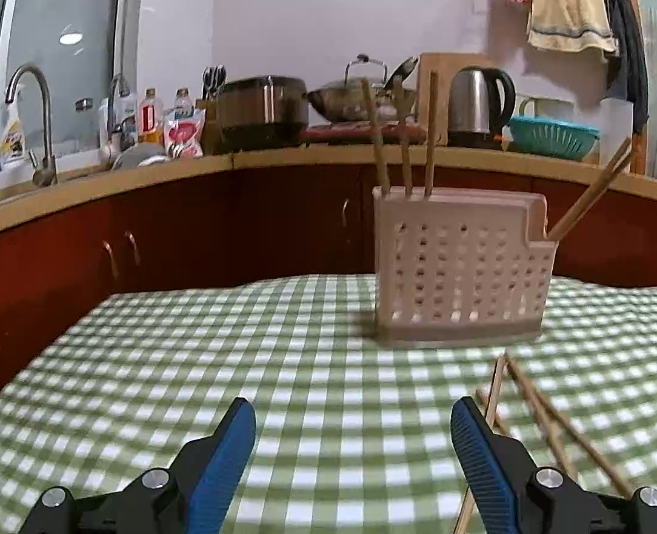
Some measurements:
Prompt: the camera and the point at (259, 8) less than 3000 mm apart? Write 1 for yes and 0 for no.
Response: 1

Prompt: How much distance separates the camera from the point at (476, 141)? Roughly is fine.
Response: around 854 mm

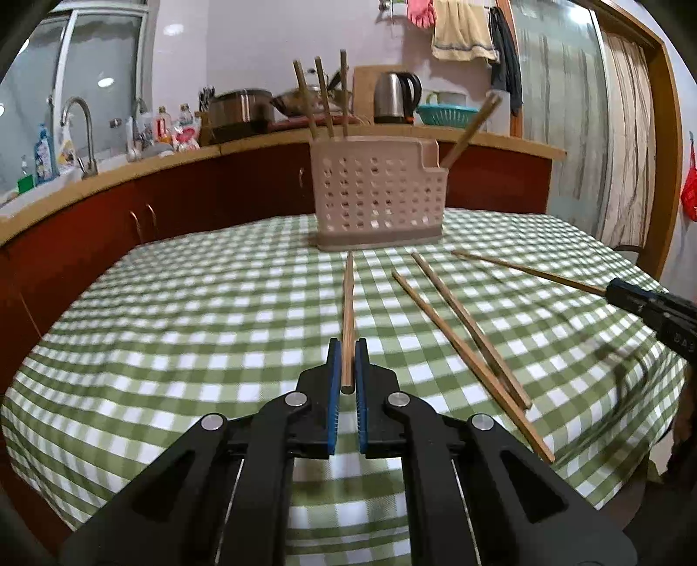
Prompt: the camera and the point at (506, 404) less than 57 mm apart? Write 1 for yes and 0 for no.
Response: 0

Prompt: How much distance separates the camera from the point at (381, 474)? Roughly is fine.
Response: around 109 mm

